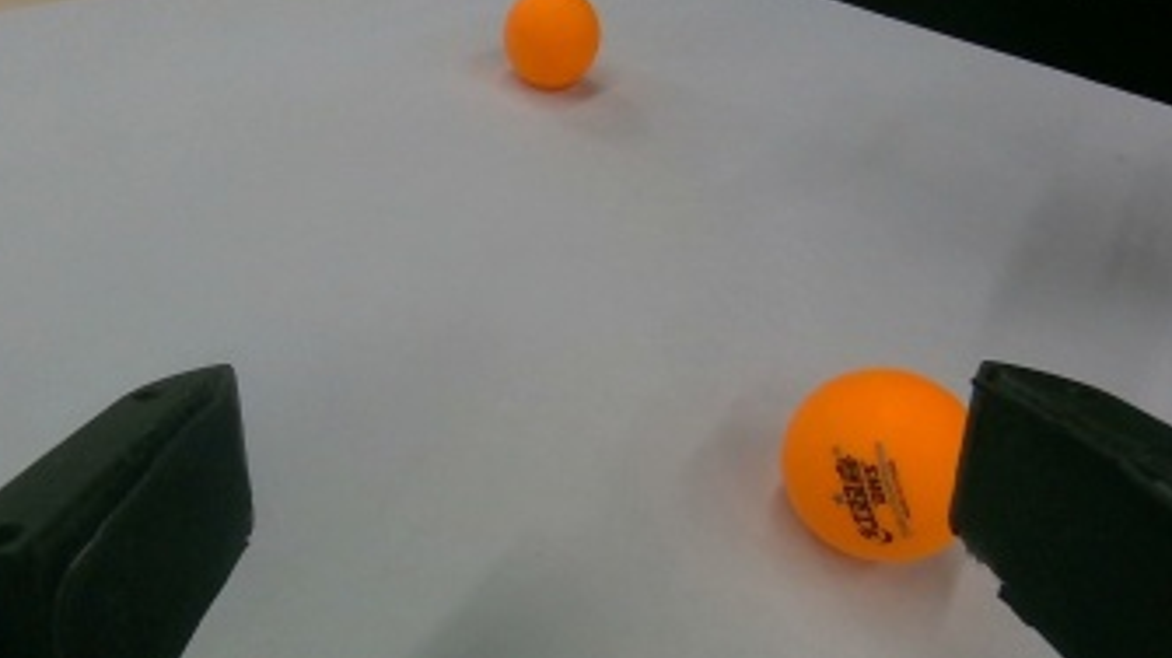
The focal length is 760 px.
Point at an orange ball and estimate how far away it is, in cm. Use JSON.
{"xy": [554, 33], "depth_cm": 30.0}
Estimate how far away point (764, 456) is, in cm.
18.7
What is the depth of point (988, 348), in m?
0.229
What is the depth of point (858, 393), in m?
0.154
